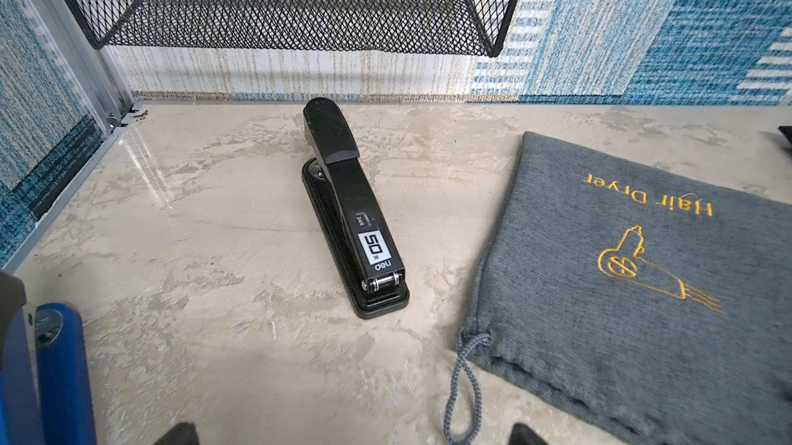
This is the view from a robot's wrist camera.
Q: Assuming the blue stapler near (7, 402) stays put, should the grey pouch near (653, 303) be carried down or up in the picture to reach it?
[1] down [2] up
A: 1
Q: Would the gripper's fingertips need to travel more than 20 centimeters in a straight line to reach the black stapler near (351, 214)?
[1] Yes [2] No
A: 2
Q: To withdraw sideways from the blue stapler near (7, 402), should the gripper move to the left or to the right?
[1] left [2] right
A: 2
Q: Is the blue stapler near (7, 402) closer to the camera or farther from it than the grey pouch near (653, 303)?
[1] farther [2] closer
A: 2
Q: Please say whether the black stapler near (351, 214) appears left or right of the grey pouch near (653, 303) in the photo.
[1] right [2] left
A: 2
